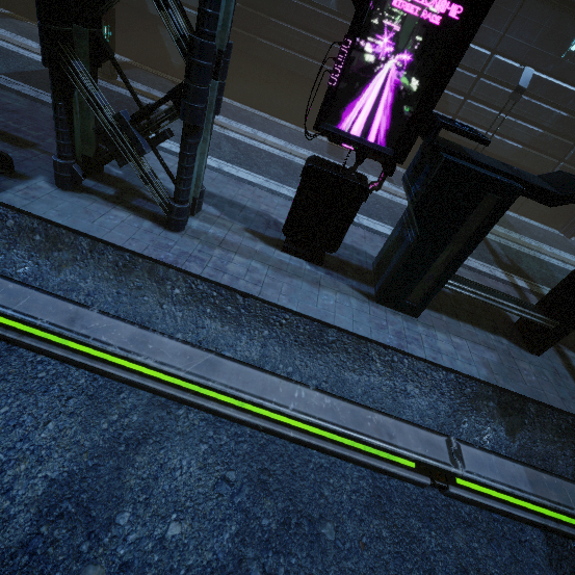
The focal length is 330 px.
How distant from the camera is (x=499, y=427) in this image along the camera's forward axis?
23.9 feet

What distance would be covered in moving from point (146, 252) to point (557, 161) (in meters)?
20.7

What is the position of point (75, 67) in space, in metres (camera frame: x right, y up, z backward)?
(-3.76, 3.90, -5.74)

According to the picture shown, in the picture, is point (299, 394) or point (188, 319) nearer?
point (299, 394)

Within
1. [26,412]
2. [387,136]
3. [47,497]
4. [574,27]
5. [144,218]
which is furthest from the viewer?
[574,27]

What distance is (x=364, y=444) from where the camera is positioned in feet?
18.5

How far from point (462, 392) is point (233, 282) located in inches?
212

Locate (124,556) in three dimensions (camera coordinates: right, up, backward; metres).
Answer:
(-2.01, -3.31, -4.06)

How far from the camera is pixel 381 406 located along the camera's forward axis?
272 inches

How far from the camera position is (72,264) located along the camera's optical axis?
21.4 ft

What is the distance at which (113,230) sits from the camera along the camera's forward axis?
681cm

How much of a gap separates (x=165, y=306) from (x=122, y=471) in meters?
2.99

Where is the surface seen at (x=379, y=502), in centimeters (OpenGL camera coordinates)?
(152, -359, -563)

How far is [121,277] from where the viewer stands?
6.62 metres

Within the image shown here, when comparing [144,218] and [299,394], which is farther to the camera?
[144,218]

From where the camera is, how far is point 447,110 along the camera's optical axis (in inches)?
661

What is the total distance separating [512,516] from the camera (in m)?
6.17

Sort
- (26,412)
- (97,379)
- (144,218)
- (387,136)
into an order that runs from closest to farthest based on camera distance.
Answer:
1. (26,412)
2. (97,379)
3. (387,136)
4. (144,218)

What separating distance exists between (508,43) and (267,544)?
20602 mm

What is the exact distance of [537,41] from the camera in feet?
49.1

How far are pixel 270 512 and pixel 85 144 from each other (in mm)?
8268

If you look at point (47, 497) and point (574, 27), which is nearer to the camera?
point (47, 497)

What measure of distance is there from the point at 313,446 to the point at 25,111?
1180 cm
